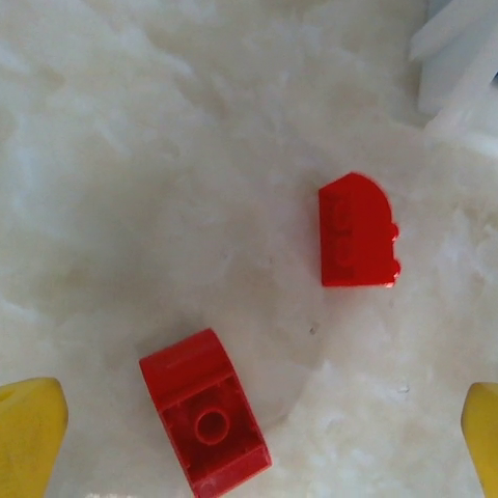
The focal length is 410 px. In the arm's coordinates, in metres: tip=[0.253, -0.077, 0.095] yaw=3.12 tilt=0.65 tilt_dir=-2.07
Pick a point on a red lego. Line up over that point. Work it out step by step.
Red lego: pixel (195, 388)
Where the gripper would land: (206, 360)
Offset right in the image ≈ -0.004 m
Offset up in the image ≈ -0.010 m
Image right, in the arm's axes = (cos(yaw), sin(yaw)) = (cos(3.12), sin(3.12)) = (-1.000, 0.022)
Image up, in the arm's axes = (-sin(yaw), cos(yaw)) = (-0.022, -1.000)
Move = offset right × image right + offset up × image up = -0.004 × (-1.000, 0.022) + (-0.010) × (-0.022, -1.000) = (0.004, 0.010) m
Target = tip + move = (0.253, -0.077) + (0.004, 0.010) = (0.257, -0.067) m
Distance to move = √(0.004² + 0.010²) = 0.011 m
Lined up before the move (within 0.02 m)? 0.011 < 0.02, so yes
